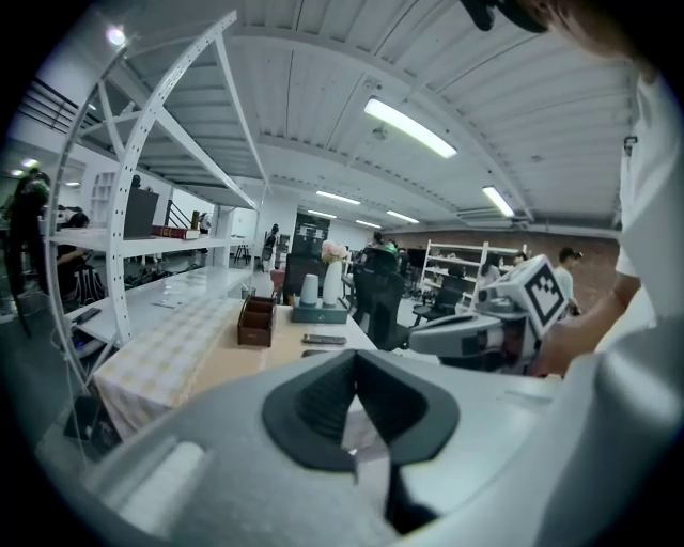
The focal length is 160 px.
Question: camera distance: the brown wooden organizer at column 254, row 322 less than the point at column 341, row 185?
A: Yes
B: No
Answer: A: Yes

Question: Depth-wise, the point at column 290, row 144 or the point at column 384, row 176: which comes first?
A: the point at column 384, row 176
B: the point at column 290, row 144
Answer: B: the point at column 290, row 144

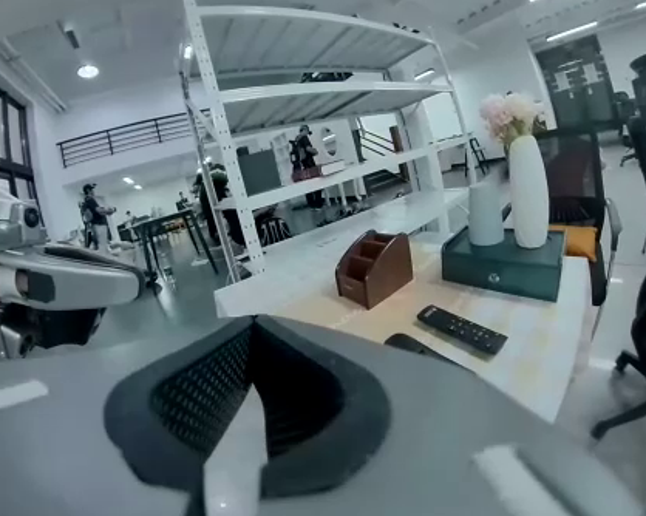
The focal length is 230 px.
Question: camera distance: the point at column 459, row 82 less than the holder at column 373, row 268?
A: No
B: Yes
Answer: A: No

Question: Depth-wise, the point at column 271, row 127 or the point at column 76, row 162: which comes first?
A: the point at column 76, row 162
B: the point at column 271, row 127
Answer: B: the point at column 271, row 127

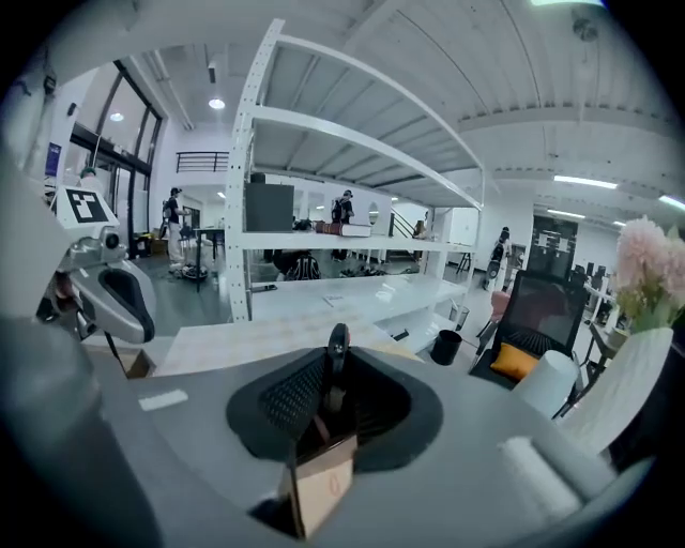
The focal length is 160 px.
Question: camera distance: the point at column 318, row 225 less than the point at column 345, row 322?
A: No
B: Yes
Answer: A: No

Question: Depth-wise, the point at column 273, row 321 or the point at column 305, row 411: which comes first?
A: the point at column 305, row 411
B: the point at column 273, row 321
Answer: A: the point at column 305, row 411

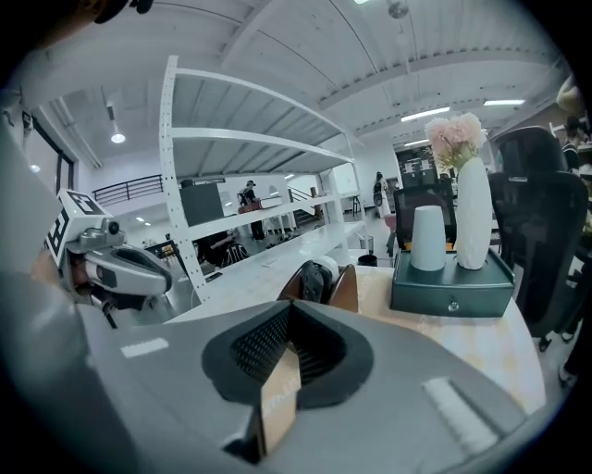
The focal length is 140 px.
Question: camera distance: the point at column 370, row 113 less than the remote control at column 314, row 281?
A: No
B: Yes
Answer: A: No

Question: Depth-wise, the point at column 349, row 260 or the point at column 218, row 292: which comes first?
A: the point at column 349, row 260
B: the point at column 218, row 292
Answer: B: the point at column 218, row 292

